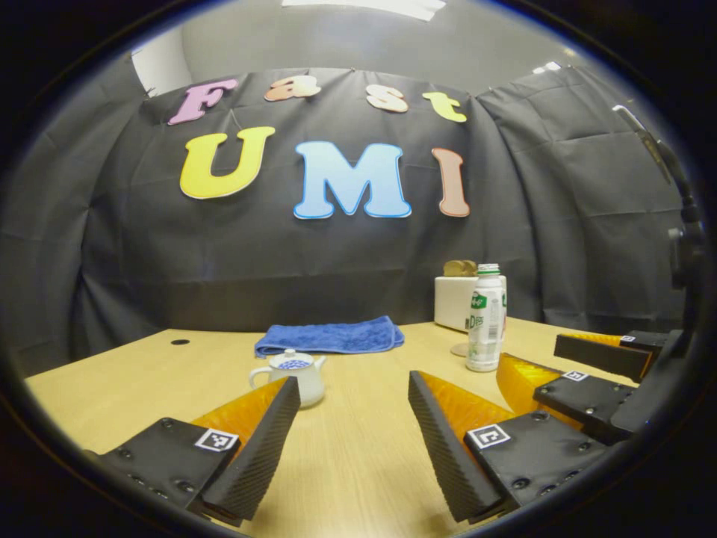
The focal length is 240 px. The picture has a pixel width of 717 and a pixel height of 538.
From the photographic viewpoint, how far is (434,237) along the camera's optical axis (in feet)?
2.631

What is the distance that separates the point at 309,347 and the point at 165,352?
1.287 feet

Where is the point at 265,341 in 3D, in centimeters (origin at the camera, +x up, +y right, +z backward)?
(-20.0, -22.6, -52.7)

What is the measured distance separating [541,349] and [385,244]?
570 millimetres

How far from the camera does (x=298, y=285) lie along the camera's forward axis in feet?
2.320

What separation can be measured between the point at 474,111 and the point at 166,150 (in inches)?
59.18

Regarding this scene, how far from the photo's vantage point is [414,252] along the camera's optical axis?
0.781 m

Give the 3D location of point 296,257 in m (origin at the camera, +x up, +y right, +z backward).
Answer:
(0.040, -0.189, -0.707)

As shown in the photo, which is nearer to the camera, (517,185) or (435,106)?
(517,185)

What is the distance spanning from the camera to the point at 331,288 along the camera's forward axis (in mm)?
725

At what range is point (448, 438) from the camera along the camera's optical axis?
0.063 meters

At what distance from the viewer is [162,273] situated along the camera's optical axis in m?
0.624

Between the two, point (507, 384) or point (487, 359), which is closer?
point (507, 384)

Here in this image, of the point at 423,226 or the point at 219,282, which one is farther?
the point at 423,226

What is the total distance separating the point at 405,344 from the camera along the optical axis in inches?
22.65

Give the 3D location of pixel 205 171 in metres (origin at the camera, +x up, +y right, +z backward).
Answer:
(0.403, -0.544, -0.660)

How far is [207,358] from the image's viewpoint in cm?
44.2

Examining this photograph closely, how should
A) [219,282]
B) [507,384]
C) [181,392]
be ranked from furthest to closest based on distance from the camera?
[219,282]
[181,392]
[507,384]

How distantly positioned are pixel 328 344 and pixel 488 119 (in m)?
1.383

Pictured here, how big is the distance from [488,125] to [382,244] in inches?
37.86

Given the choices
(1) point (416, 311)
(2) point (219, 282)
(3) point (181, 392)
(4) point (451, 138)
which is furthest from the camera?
(4) point (451, 138)

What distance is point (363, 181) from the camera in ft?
2.486

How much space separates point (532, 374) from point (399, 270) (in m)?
0.677
